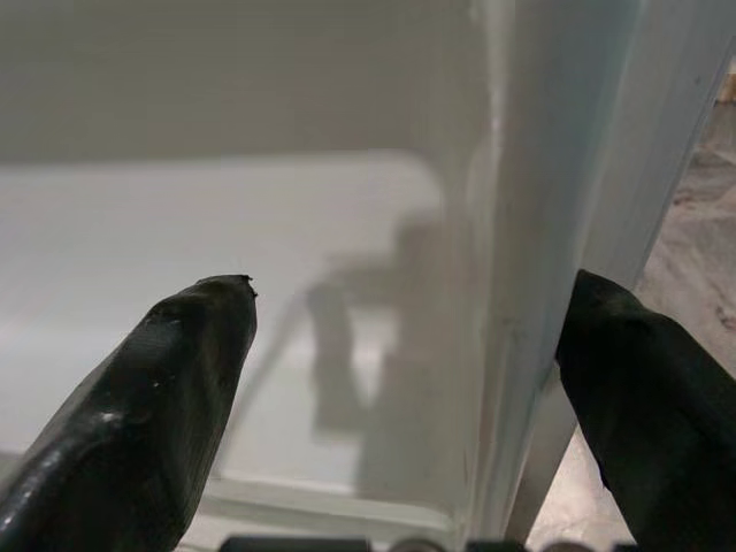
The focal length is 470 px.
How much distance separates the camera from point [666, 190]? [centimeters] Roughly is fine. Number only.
12
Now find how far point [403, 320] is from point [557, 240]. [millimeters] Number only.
118
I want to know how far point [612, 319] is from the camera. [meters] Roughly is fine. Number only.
0.07
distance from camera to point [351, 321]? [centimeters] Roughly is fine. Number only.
19
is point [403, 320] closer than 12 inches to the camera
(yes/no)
Yes.
